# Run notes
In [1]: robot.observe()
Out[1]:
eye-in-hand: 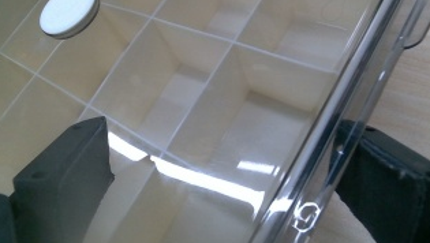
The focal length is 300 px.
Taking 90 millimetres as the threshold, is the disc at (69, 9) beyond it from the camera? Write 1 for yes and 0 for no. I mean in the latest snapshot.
1

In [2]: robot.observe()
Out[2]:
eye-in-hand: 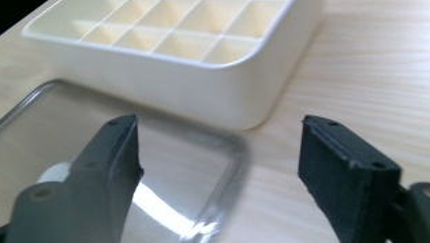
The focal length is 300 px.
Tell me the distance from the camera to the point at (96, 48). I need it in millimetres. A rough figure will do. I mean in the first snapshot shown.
206 millimetres from the camera.

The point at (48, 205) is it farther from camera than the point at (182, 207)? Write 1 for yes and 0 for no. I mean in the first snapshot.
0

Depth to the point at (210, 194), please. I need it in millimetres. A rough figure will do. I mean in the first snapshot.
168 millimetres or so.

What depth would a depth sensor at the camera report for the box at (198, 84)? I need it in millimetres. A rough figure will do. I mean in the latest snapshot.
The depth is 210 millimetres.

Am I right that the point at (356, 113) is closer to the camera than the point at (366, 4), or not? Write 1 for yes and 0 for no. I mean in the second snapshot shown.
1

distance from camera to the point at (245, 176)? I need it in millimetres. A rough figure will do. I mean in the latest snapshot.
It's roughly 219 millimetres from the lens.

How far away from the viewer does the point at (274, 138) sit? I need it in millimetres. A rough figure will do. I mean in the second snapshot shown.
235 millimetres from the camera.

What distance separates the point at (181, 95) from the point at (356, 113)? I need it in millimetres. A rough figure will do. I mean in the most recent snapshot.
It's about 135 millimetres.

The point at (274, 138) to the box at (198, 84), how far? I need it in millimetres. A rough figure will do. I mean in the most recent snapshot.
75 millimetres or so.

